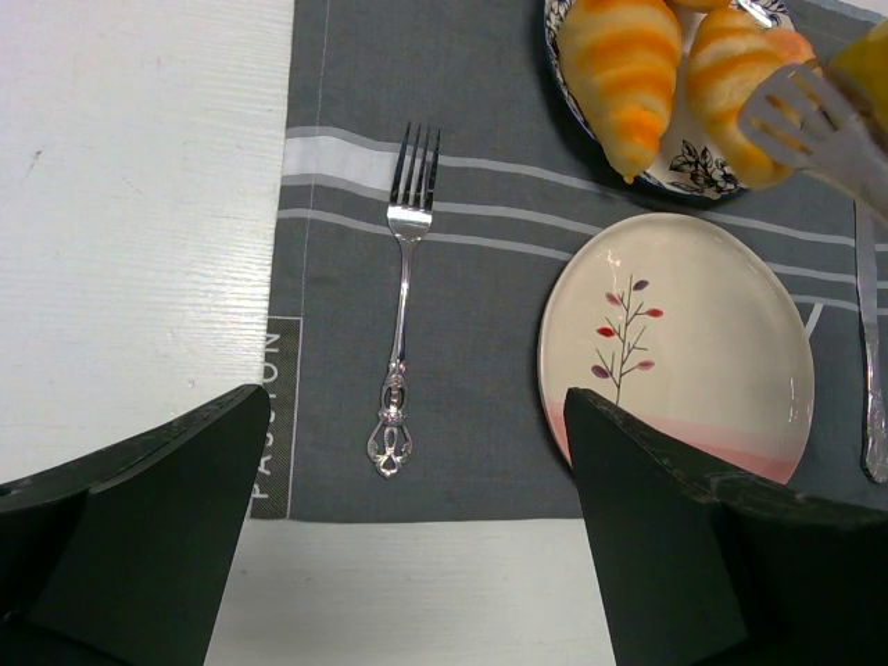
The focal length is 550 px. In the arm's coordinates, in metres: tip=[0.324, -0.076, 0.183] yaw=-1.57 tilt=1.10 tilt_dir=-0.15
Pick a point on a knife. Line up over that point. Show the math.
Knife: pixel (874, 458)
Spot straight below the gripper: (342, 421)
Gap right in the picture ≈ 0.390 m
Gap up in the picture ≈ -0.021 m
Picture right, in the arm's axes = (cos(yaw), sin(yaw)) = (cos(-1.57), sin(-1.57)) = (0.001, -1.000)
Picture up, in the arm's axes = (-sin(yaw), cos(yaw)) = (1.000, 0.001)
Move = gap right × picture right + gap up × picture up = 0.390 × (0.001, -1.000) + (-0.021) × (1.000, 0.001) = (-0.021, -0.390) m
New position = tip + move = (0.324, -0.076) + (-0.021, -0.390) = (0.303, -0.466) m
Distance to move = √((-0.021)² + (-0.390)²) = 0.391 m
Lined up already (within 0.02 m)? 0.391 ≥ 0.02, so no
